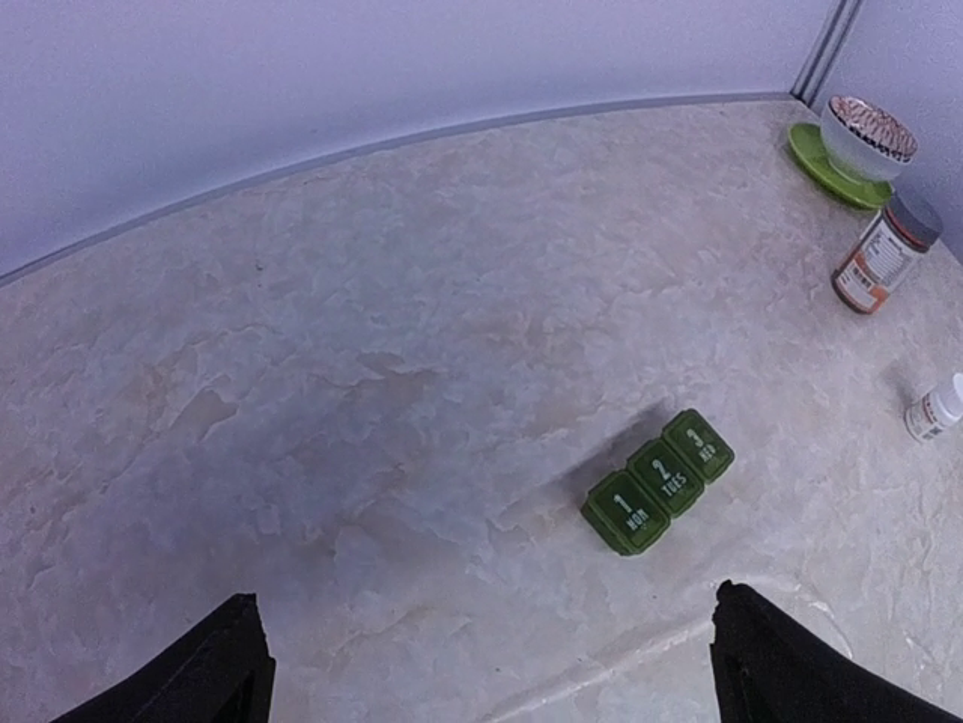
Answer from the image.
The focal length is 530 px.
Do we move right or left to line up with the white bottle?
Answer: Should be right.
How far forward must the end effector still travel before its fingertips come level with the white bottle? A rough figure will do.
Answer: About 18 cm.
